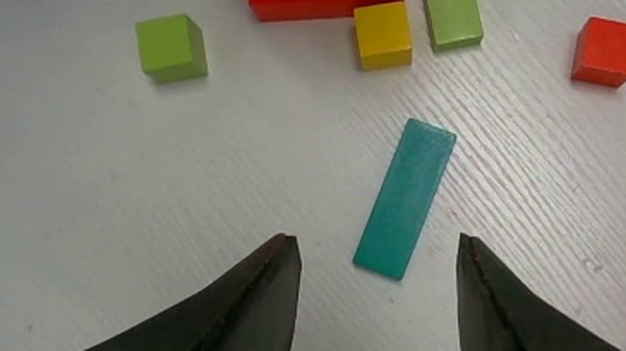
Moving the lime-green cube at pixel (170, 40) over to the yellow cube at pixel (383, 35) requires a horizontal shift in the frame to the right.
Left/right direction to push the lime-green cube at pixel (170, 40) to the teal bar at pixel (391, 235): right.
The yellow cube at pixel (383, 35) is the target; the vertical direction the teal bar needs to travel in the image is up.
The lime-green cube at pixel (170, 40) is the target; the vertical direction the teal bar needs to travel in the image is up.
